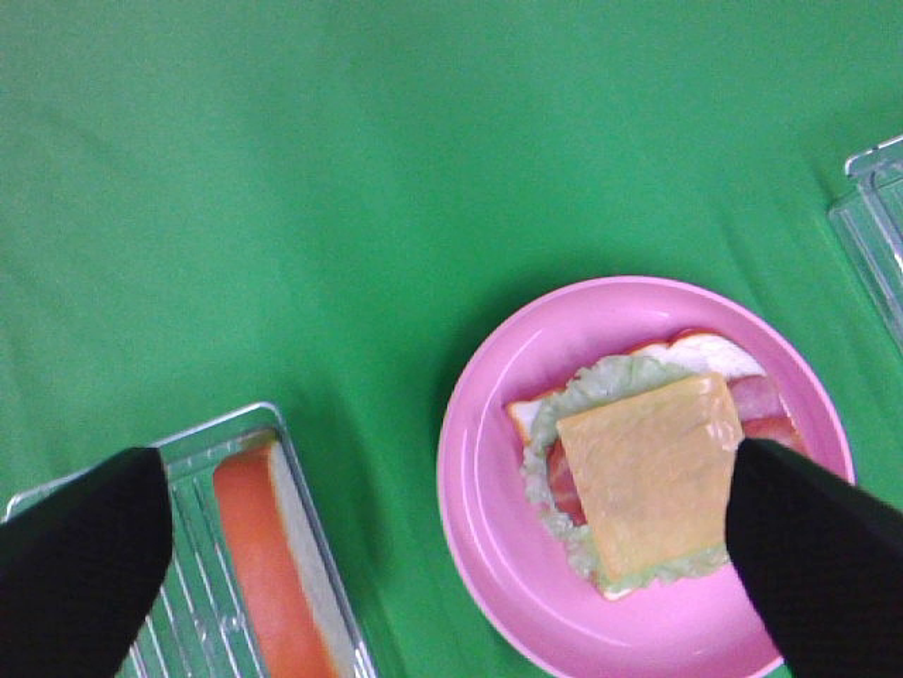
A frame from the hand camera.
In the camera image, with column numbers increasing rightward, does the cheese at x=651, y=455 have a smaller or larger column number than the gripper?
larger
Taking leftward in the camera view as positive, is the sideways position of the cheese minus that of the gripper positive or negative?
negative
